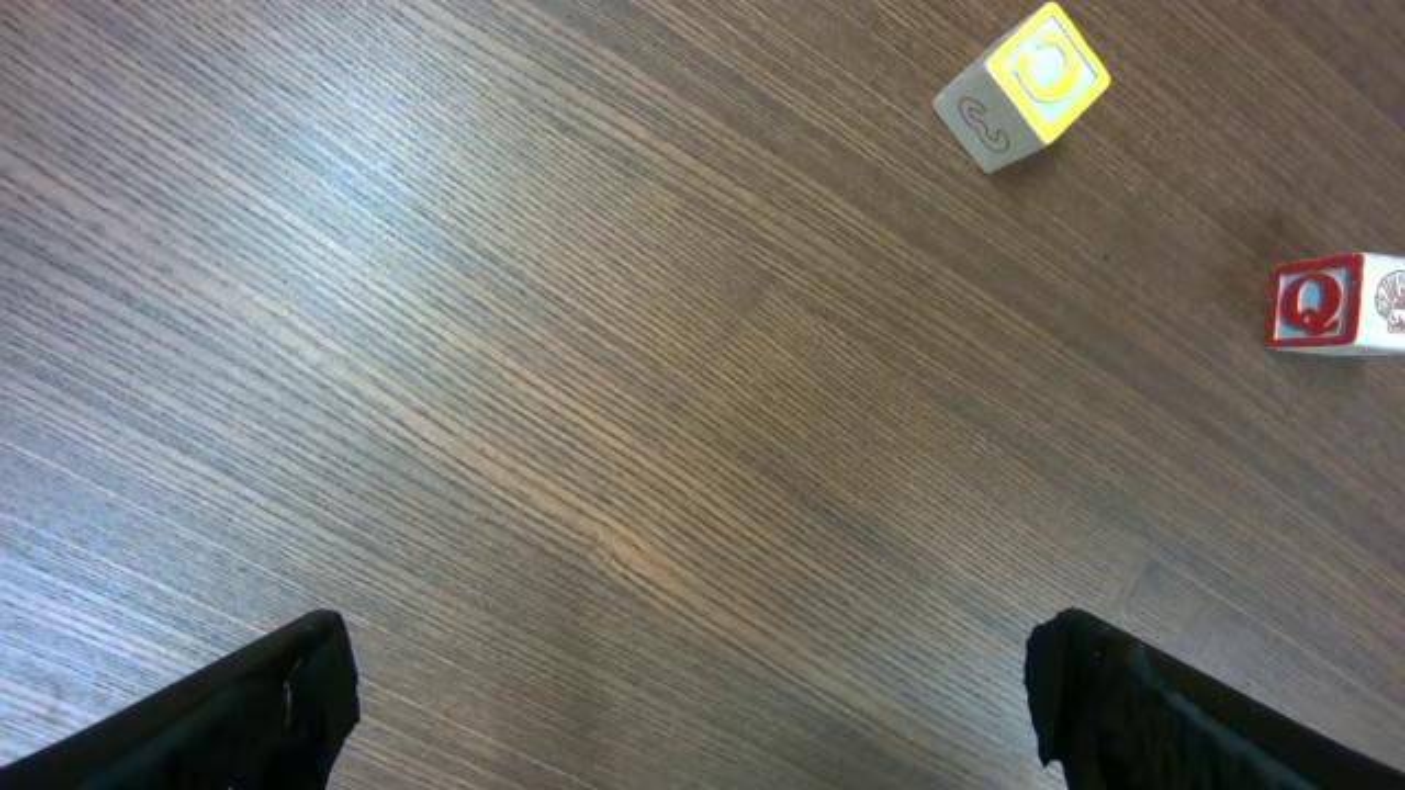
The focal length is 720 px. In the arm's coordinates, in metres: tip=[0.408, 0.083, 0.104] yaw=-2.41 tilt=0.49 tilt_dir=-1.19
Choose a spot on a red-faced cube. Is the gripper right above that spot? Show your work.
Red-faced cube: pixel (1340, 295)
Spot straight below the gripper: (630, 510)
Error right in the image ≈ 0.226 m
Error up in the image ≈ 0.069 m
Image right, in the arm's axes = (cos(yaw), sin(yaw)) = (cos(-2.41), sin(-2.41)) = (-0.744, -0.668)
Image up, in the arm's axes = (-sin(yaw), cos(yaw)) = (0.668, -0.744)
Move = error right · image right + error up · image up = 0.226 · (-0.744, -0.668) + 0.069 · (0.668, -0.744) = (-0.122, -0.202) m
Goal = tip + move = (0.408, 0.083) + (-0.122, -0.202) = (0.286, -0.119) m
Distance to move = √((-0.122)² + (-0.202)²) = 0.236 m
Lined up (within 0.02 m)? 0.236 ≥ 0.02, so no
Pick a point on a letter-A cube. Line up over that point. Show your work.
Letter-A cube: pixel (1026, 88)
Spot straight below the gripper: (630, 510)
Error right in the image ≈ 0.107 m
Error up in the image ≈ 0.120 m
Image right, in the arm's axes = (cos(yaw), sin(yaw)) = (cos(-2.41), sin(-2.41)) = (-0.744, -0.668)
Image up, in the arm's axes = (-sin(yaw), cos(yaw)) = (0.668, -0.744)
Move = error right · image right + error up · image up = 0.107 · (-0.744, -0.668) + 0.120 · (0.668, -0.744) = (0.001, -0.161) m
Goal = tip + move = (0.408, 0.083) + (0.001, -0.161) = (0.409, -0.078) m
Distance to move = √(0.001² + (-0.161)²) = 0.161 m
Lined up already (within 0.02 m)? 0.161 ≥ 0.02, so no
